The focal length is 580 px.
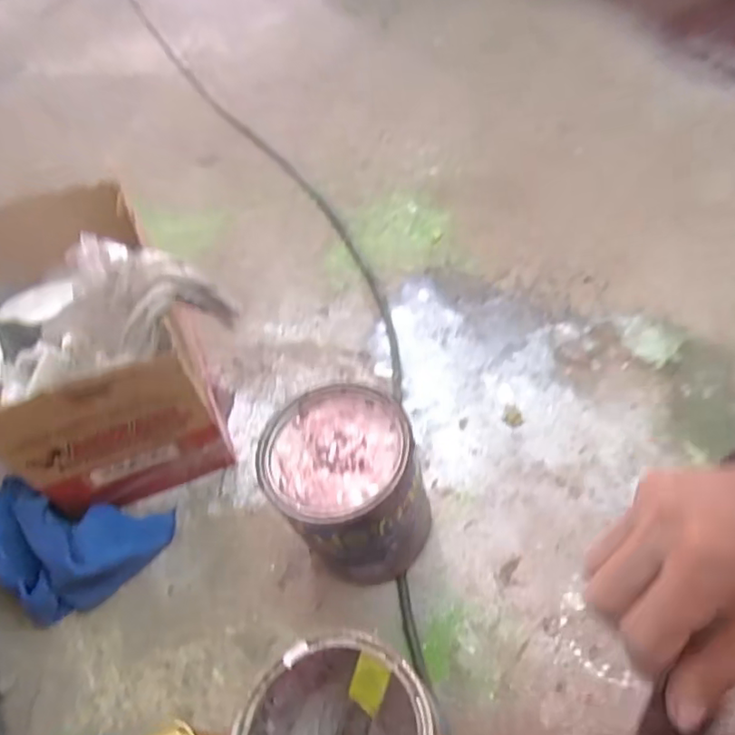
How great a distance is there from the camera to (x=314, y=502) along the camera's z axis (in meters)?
0.577

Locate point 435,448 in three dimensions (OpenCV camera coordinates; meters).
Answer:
(0.097, 0.114, 0.816)

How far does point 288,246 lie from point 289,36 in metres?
0.784

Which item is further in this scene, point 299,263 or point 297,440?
point 299,263

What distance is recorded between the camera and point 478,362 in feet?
2.942

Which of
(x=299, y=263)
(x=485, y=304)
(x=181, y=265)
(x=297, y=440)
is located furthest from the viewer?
(x=299, y=263)

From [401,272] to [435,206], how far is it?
0.573 ft

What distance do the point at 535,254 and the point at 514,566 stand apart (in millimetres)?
543

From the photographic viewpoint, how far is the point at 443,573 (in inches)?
28.10

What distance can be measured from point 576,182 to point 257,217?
0.604 meters

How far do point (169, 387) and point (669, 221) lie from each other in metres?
0.883

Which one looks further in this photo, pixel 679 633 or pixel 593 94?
pixel 593 94

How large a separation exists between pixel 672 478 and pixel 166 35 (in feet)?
5.775

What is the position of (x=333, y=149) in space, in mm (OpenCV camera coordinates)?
(-66, -446, 1225)

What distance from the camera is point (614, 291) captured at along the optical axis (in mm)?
943

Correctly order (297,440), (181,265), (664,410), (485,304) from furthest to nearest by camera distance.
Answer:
(485,304) → (664,410) → (181,265) → (297,440)

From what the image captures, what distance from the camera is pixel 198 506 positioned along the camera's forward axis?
2.618ft

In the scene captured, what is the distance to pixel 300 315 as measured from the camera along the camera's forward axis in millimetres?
985

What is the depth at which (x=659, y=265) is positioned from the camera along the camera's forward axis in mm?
960

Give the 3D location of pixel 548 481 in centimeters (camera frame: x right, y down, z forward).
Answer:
(24.8, 15.6, 77.3)

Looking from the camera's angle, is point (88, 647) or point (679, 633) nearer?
point (679, 633)

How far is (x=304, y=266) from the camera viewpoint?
3.479 feet

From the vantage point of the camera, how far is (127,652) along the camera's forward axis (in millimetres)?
695
